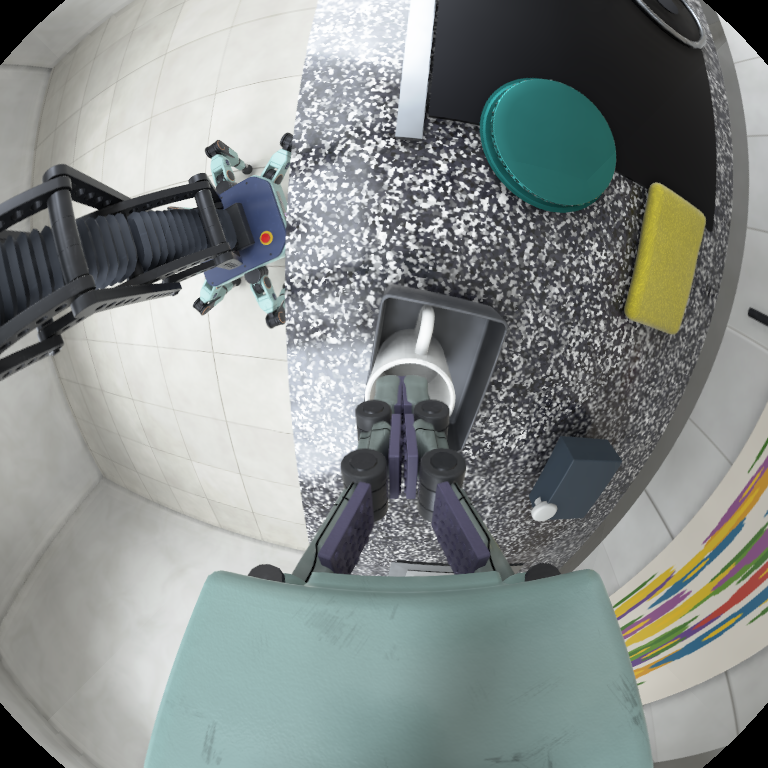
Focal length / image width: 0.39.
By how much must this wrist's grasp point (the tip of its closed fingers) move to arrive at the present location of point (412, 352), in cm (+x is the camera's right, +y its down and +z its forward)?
(1.6, -4.0, 11.8)

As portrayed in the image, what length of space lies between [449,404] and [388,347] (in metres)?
0.080

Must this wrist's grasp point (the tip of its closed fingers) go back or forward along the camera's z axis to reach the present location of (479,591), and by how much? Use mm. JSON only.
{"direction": "back", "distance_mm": 98}

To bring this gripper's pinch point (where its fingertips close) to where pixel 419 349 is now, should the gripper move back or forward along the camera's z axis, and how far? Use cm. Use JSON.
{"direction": "forward", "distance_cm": 11.3}

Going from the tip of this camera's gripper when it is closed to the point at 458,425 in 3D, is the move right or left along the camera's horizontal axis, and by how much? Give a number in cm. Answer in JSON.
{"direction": "right", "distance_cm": 8.3}

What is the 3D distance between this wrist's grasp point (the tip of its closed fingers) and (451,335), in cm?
20.8

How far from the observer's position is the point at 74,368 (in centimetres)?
161.6

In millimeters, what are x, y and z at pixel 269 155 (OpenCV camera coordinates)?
(-478, -955, 939)

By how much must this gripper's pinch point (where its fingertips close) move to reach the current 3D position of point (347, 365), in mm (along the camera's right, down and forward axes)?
(-52, -35, 219)

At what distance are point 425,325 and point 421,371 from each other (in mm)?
104

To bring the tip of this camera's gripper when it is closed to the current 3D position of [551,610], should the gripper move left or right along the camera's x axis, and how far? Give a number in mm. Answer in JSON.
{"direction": "right", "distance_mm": 20}

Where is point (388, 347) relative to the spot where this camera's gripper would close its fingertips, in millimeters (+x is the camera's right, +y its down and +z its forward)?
(-4, -49, 150)

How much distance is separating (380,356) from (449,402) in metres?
0.078

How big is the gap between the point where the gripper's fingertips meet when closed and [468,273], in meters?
0.217

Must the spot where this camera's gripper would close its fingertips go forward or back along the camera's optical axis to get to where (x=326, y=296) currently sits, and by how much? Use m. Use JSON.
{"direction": "forward", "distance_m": 0.181}

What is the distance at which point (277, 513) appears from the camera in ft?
6.612

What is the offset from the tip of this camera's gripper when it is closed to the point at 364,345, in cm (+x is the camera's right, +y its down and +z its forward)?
(-3.1, -5.8, 20.5)

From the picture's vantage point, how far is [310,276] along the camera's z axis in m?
0.310

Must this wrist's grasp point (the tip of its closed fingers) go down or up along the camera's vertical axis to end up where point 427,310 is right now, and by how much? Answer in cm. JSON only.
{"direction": "up", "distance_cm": 7.7}

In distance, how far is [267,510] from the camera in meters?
2.015
